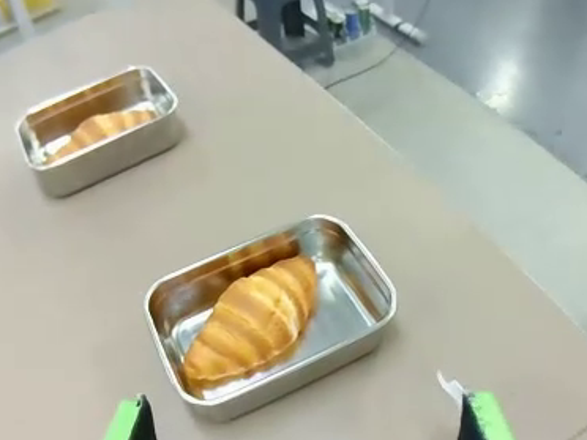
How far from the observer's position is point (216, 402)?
15.84 inches

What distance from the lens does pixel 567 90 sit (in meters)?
2.063

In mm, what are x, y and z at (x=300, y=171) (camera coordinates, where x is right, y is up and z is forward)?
(8, 53, 618)

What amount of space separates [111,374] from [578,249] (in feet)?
4.867

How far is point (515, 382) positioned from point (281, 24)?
78.70 inches

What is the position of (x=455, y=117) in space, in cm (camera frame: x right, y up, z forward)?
(58.6, 37.1, 200.1)

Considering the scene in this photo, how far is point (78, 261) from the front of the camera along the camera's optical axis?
55.7 cm

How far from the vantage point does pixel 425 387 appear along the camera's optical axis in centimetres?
43.9

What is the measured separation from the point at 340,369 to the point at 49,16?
291.5 centimetres

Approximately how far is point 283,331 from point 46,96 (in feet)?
1.775

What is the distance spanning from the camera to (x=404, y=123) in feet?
6.580

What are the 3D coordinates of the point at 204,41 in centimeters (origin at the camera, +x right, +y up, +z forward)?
(-13.1, 26.7, 82.2)

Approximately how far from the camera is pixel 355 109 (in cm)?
208.0

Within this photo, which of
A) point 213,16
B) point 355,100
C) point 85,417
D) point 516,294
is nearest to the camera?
point 85,417

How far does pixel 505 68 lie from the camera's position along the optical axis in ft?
7.147

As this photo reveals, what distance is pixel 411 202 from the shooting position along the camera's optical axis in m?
0.575

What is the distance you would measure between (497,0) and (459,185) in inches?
53.26

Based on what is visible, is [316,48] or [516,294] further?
[316,48]

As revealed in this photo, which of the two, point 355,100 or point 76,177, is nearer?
point 76,177

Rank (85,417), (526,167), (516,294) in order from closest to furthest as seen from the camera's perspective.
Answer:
(85,417), (516,294), (526,167)

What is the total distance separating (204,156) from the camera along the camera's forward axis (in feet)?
2.119

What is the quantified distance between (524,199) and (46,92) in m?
1.442
